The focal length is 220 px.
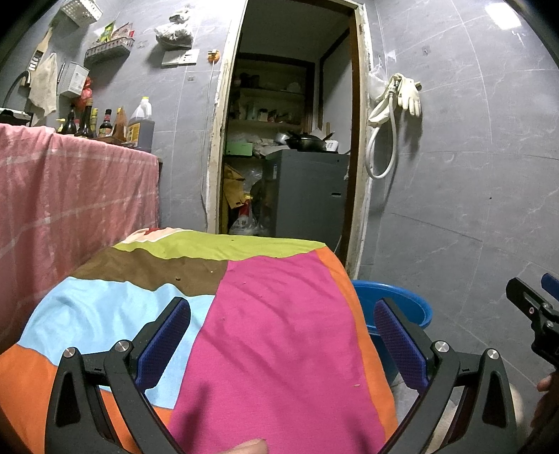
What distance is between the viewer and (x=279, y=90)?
6.402 ft

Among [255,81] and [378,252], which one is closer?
[378,252]

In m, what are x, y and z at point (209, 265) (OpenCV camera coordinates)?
(-0.122, 0.067, 0.361)

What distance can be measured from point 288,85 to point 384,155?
1.60 meters

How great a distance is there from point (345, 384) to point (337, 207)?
131.8cm

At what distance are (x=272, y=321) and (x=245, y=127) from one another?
6.971ft

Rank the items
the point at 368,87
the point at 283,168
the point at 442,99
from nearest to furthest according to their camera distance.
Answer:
the point at 442,99
the point at 368,87
the point at 283,168

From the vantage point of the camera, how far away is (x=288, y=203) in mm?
1320

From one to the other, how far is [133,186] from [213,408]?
2.044 ft

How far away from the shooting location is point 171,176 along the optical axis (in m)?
0.82

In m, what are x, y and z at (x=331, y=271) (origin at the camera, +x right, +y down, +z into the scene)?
(0.084, 0.071, 0.338)

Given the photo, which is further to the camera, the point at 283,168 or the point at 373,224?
the point at 283,168

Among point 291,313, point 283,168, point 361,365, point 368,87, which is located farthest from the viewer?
point 283,168

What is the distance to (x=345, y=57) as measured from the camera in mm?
1345

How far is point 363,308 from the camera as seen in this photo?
546 mm

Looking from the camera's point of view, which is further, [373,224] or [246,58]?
[246,58]

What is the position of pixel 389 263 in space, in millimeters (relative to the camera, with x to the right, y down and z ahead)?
(538, 173, 963)

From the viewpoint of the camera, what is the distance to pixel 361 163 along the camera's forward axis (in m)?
1.01

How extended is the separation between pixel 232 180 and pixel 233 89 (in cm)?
103.3

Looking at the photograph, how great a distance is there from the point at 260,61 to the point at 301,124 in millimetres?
892

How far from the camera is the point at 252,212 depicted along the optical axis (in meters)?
1.88

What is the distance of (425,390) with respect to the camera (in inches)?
1.64

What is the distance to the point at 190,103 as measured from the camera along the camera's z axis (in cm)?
76.5
